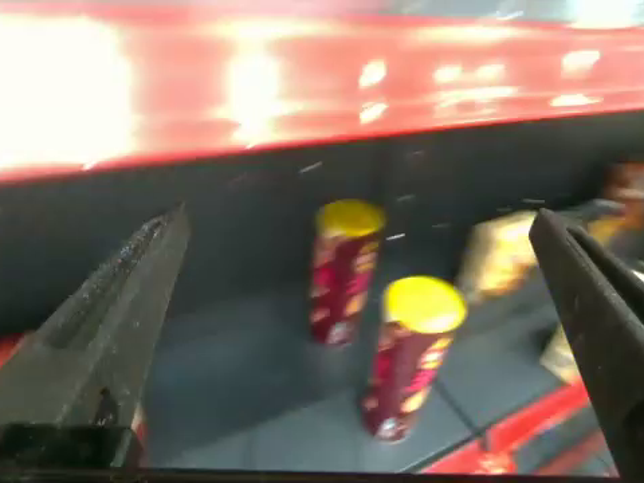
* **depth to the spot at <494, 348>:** 67.0 cm.
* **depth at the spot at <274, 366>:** 59.5 cm.
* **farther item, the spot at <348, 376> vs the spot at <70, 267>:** The spot at <348, 376>.
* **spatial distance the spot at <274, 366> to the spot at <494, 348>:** 33.9 cm.
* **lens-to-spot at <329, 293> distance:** 59.5 cm.
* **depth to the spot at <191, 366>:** 57.6 cm.
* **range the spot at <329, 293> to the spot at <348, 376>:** 11.7 cm.
